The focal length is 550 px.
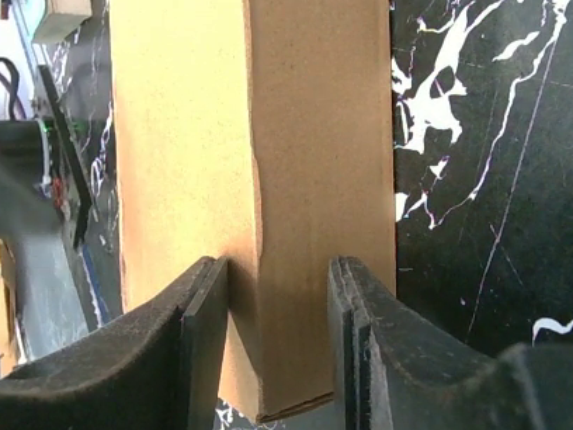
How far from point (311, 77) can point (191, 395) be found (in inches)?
3.17

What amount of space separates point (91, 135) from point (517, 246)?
0.38 meters

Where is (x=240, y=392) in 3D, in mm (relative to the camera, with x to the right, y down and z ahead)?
(-12, 47, 147)

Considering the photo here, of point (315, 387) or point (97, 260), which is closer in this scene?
point (315, 387)

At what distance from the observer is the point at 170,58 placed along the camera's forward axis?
0.16 meters

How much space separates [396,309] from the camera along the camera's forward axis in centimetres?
9.9

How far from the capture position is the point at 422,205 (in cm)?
15.5

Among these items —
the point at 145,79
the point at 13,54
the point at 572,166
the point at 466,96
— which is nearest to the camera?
the point at 572,166

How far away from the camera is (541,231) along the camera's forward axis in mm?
125

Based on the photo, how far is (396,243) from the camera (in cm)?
16.2

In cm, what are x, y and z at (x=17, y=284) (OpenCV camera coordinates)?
(-43.2, 11.1, 90.3)

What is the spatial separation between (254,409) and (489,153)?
87 millimetres

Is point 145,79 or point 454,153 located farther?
point 145,79

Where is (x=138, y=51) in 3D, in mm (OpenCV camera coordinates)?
(-49, -54, 182)

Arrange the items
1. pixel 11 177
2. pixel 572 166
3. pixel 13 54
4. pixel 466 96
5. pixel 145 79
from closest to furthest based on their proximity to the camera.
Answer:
1. pixel 572 166
2. pixel 466 96
3. pixel 145 79
4. pixel 11 177
5. pixel 13 54

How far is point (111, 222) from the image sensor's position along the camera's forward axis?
0.42 m

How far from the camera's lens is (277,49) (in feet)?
0.44

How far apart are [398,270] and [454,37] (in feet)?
0.22

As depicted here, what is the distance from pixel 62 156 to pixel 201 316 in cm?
44.6

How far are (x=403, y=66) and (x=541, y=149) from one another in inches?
1.94

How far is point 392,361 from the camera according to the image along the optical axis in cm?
7.1

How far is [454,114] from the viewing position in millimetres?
142

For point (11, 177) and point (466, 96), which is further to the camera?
point (11, 177)
